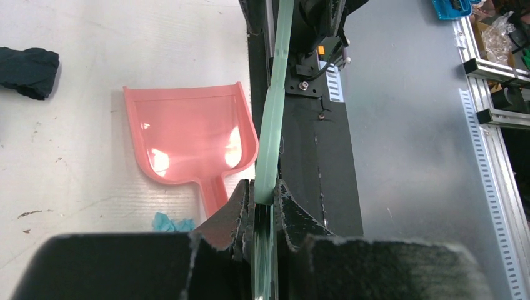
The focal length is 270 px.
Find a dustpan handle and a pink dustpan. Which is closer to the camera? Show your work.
Dustpan handle: at (214, 195), depth ≈ 29.9 cm
Pink dustpan: at (192, 125), depth ≈ 33.8 cm
Depths: 29.9 < 33.8
Answer: dustpan handle
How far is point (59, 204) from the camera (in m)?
0.27
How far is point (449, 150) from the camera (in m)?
0.53
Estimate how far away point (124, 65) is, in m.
0.32
